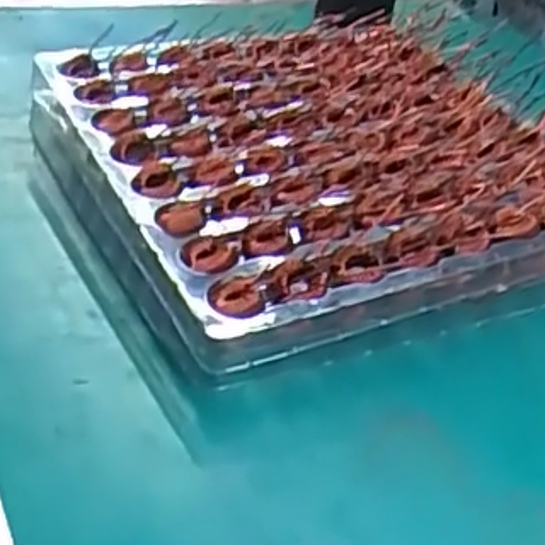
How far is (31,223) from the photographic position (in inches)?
21.60

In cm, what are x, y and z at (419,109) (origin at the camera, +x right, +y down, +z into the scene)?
(9.7, -10.7, 61.7)

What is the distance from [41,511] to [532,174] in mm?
340

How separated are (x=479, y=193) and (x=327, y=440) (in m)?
0.181

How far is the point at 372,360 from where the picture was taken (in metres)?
0.496

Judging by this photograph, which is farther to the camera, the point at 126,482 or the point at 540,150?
the point at 540,150

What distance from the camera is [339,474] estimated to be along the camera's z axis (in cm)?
43.0

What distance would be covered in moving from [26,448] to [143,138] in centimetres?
21.2

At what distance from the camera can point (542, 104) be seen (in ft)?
2.056

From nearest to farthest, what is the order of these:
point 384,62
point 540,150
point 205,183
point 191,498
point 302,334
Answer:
point 191,498, point 302,334, point 205,183, point 540,150, point 384,62

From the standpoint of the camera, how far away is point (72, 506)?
0.399m

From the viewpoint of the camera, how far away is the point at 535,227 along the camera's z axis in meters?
0.523

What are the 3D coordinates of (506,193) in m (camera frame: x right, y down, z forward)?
(0.136, -0.046, 0.545)

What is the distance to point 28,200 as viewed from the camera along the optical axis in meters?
0.569

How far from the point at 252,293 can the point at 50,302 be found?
0.112m

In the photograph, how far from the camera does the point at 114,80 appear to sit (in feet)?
2.011

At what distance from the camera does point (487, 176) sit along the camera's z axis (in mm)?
558

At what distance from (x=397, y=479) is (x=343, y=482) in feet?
0.089

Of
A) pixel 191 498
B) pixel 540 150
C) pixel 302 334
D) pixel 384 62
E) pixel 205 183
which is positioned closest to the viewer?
pixel 191 498

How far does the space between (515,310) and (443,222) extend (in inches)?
3.14

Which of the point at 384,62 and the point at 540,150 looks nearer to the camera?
the point at 540,150

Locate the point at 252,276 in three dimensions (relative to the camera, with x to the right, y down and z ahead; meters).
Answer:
(-0.009, 0.002, 0.468)

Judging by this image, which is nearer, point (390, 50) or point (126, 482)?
point (126, 482)
